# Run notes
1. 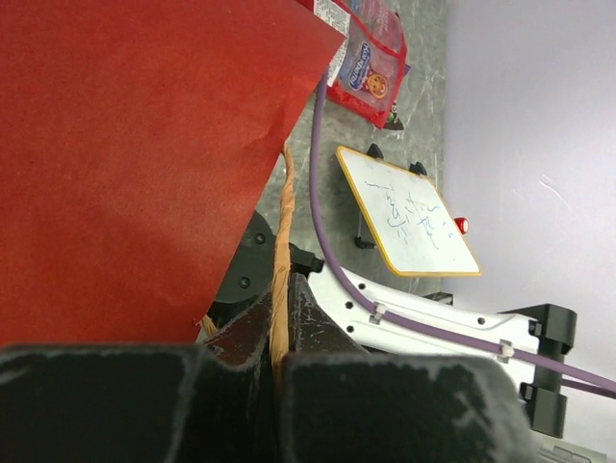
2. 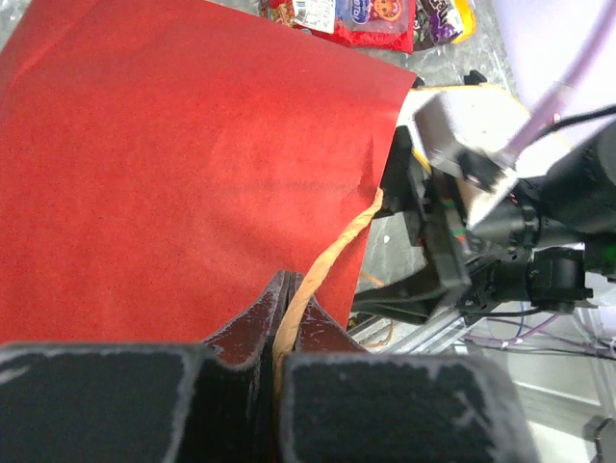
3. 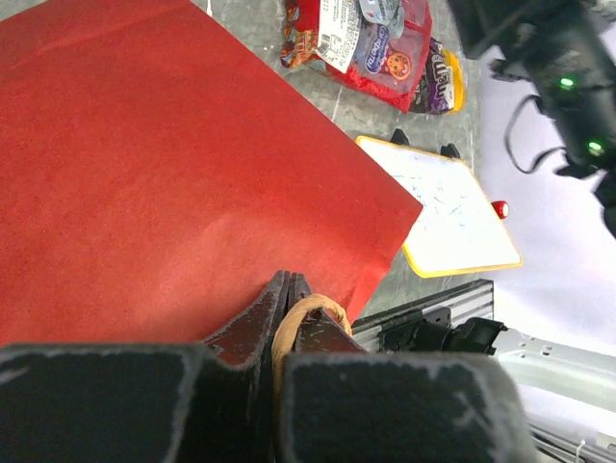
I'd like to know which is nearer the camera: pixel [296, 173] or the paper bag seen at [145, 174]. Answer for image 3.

The paper bag seen at [145, 174] is closer.

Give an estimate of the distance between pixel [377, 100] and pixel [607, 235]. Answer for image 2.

I get 0.214m.

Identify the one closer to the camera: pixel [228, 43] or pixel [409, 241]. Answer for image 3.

Pixel [228, 43] is nearer.

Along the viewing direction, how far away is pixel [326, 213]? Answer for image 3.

The depth is 0.195m.

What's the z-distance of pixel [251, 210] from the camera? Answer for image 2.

Depth: 0.166m.

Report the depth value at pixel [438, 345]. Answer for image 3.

Close to 0.590m.

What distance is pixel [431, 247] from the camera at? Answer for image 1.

Somewhere near 0.575m.

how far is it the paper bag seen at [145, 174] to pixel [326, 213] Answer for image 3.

It's about 0.088m.

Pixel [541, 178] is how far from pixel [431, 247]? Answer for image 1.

Approximately 0.362m.

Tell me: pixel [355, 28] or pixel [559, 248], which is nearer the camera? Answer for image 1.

Looks like pixel [355, 28].

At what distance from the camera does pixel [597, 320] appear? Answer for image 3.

That's 0.696m.

